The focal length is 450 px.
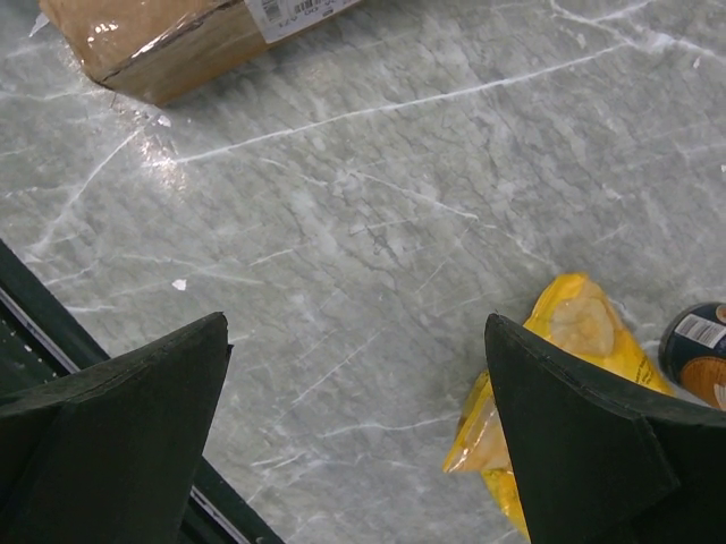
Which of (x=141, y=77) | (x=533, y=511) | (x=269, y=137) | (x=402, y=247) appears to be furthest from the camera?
(x=402, y=247)

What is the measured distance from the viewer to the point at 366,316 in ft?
1.047

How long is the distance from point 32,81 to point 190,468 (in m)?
0.281

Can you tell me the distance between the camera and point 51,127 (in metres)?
0.279

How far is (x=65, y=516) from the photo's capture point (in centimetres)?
7.3

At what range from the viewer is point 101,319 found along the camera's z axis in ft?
0.999

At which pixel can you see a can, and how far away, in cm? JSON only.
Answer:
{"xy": [697, 354], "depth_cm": 30.8}

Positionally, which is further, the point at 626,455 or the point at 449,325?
the point at 449,325

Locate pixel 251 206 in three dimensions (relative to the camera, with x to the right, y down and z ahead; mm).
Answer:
(-80, -42, 298)

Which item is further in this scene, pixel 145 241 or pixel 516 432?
pixel 145 241

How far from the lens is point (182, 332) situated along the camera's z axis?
12.2 cm

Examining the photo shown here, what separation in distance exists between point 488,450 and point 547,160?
7.88 inches

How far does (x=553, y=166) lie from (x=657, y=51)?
0.102 m

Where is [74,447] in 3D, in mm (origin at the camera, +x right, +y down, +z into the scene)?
(-49, 30, 73)

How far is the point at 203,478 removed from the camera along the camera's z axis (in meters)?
0.335

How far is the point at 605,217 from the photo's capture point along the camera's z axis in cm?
31.9

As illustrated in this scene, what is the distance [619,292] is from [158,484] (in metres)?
0.330

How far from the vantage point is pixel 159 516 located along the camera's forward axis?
102 mm
